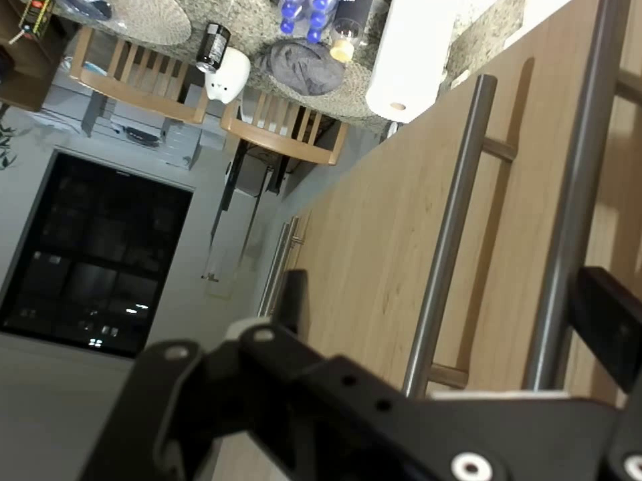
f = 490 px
For the spot at (614, 170) versus the bar handle at pixel (575, 208), the deeper object is the spot at (614, 170).
In the real scene, the bar handle at pixel (575, 208) and the spot at (308, 250) are separated by 2.0 feet, point to point.
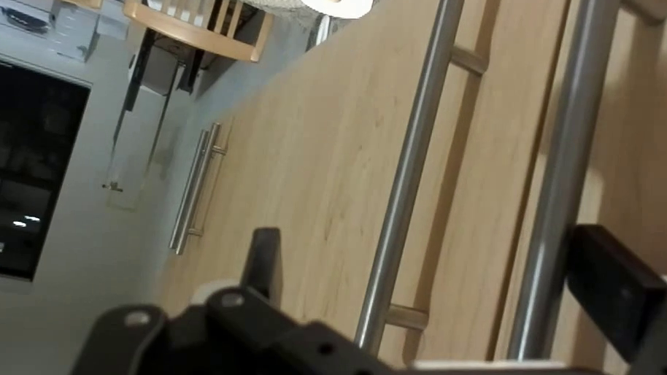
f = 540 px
For the silver bar handle at pixel (571, 144) versus the spot at (456, 121), the deeper object is the spot at (456, 121).
In the real scene, the spot at (456, 121) and the silver bar handle at pixel (571, 144) are separated by 0.4 feet, point to point.
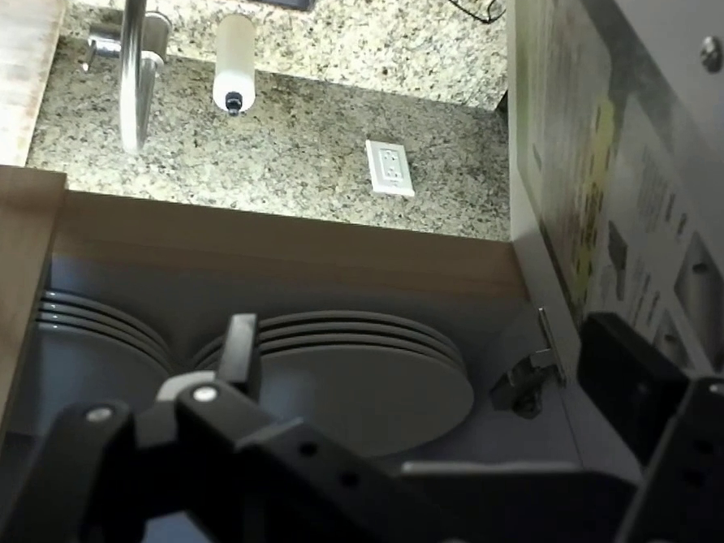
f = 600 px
For the spot at (380, 347) versus the spot at (201, 25), the deeper object is the spot at (201, 25).
In the real scene, the spot at (201, 25) and the spot at (411, 42) are separated by 1.2 feet, point to point.
